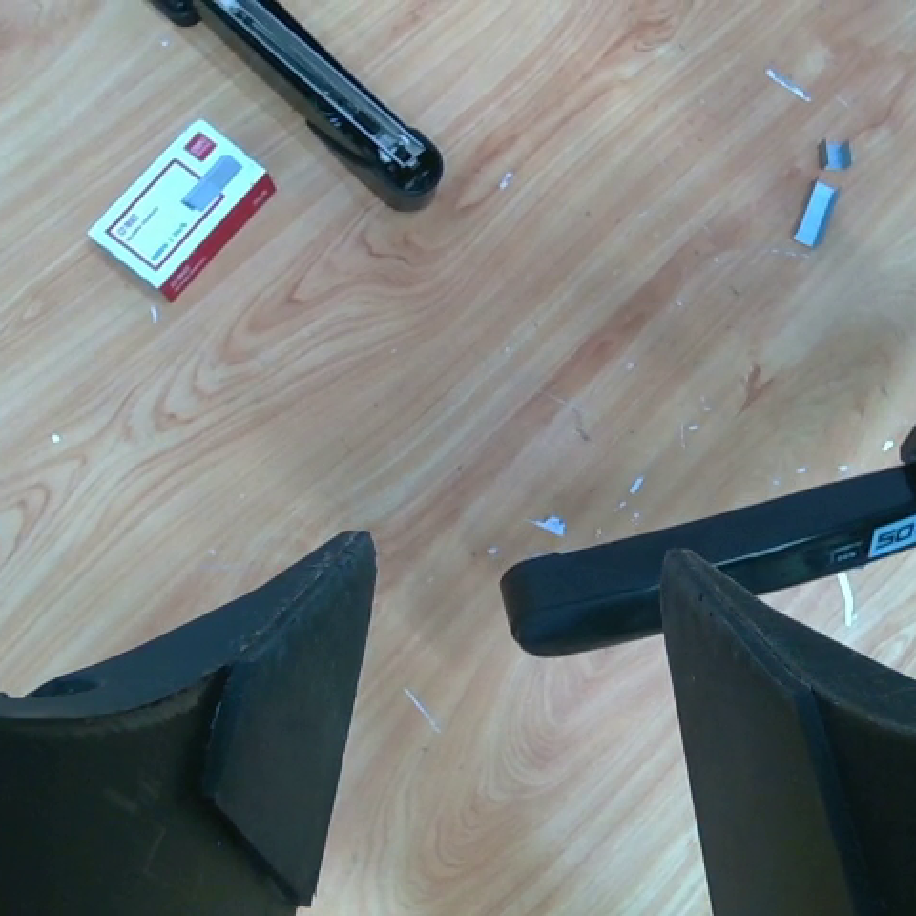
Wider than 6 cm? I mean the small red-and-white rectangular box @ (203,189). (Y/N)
N
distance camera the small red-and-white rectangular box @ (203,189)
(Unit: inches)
Approximately 12.1 in
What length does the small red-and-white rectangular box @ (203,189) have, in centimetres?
Approximately 6.7 cm
